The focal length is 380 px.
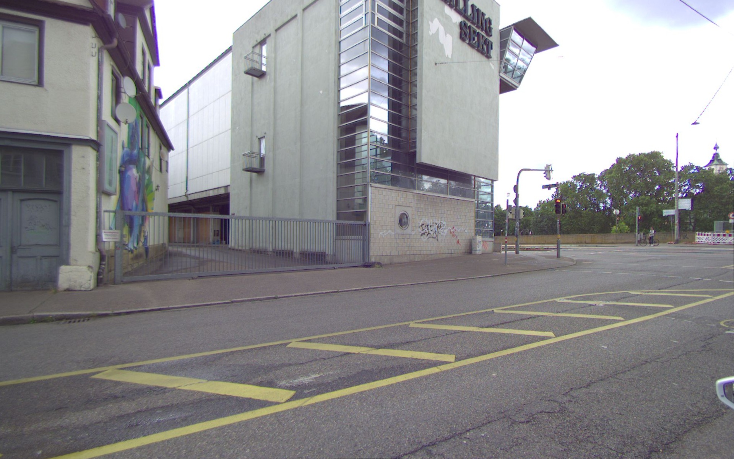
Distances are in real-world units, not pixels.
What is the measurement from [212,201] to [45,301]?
33.2m

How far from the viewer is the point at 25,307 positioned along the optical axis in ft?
23.4

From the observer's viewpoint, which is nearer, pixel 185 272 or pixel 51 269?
pixel 51 269

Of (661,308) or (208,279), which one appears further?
(208,279)

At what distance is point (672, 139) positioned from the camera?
3960cm

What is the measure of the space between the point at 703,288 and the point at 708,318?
3.76 meters

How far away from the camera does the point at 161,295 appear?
29.0 feet

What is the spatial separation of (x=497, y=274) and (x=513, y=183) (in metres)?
14.9

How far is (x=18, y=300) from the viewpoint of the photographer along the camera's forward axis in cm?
767

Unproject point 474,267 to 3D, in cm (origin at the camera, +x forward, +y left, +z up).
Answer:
(1579, -438, -140)

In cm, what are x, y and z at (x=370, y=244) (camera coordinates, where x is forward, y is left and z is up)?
(1771, -3, -57)

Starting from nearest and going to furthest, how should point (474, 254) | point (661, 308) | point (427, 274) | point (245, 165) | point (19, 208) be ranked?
point (661, 308) < point (19, 208) < point (427, 274) < point (474, 254) < point (245, 165)

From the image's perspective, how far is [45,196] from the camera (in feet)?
30.6

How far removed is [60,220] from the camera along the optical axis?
9240 mm

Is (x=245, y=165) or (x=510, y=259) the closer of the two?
(x=510, y=259)

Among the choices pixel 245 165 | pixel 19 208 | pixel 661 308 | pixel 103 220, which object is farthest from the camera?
pixel 245 165

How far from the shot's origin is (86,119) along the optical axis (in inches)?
375

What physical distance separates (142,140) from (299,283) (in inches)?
439

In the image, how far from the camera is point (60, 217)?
9.27 meters

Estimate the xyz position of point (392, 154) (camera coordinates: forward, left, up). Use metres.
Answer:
(20.04, -1.23, 3.97)

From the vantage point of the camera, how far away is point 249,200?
83.7 ft

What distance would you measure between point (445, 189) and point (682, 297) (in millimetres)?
14510

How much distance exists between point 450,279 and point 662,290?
5.44 m
